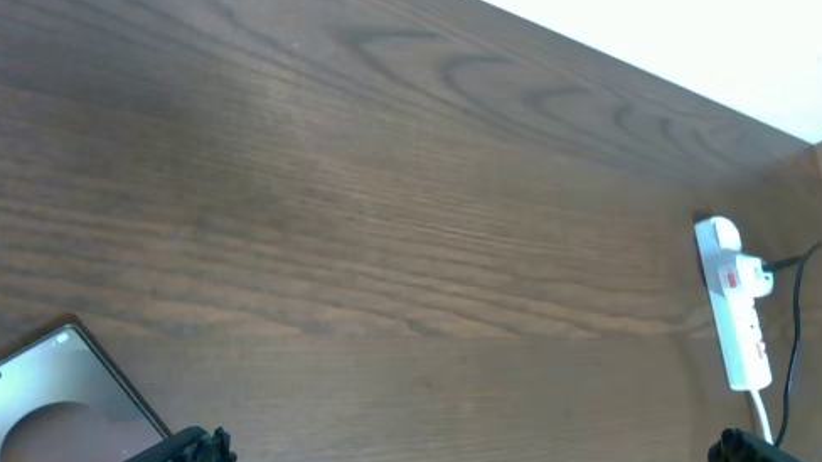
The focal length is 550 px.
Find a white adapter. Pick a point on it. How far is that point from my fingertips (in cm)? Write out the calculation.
Where the fingertips would meet: at (465, 460), depth ≈ 9.5 cm
White adapter: at (738, 275), depth ≈ 60.7 cm
Ahead = object depth - fingertip depth = 60.7 - 9.5 = 51.2 cm
Right of the fingertips ≈ 29.9 cm
Down from the fingertips ≈ -2.3 cm
Straight-line distance = √(ahead² + right² + down²) = √(51.2² + 29.9² + (-2.3)²) = 59.3 cm
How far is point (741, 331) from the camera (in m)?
0.626
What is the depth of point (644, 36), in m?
0.654
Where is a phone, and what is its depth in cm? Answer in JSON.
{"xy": [41, 420], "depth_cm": 27.0}
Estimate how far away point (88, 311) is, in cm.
30.0
